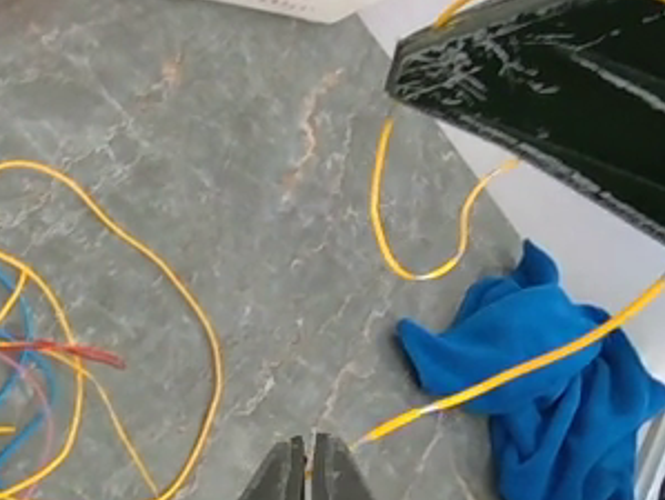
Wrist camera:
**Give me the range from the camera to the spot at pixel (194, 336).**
About 44.7 centimeters

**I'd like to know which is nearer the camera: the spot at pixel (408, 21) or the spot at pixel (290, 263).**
The spot at pixel (290, 263)

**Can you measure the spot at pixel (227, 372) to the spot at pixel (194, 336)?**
About 2.5 centimeters

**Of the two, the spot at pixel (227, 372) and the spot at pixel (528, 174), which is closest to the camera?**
The spot at pixel (227, 372)

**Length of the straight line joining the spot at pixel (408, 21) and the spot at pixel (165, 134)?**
About 33.9 centimeters

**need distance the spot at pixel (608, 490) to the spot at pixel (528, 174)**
About 29.5 centimeters

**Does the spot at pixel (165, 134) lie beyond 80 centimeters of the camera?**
Nope

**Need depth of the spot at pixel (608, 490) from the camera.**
About 58.0 centimeters

